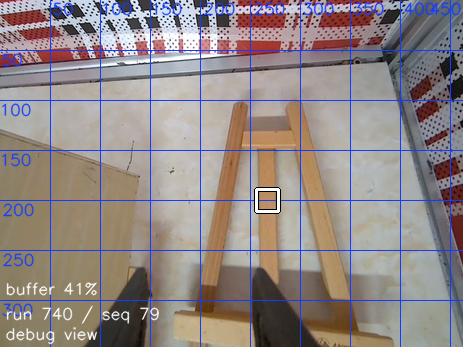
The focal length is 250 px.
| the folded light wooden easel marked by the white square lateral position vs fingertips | Right: 83 millimeters. |
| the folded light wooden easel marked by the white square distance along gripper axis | 176 millimeters. |
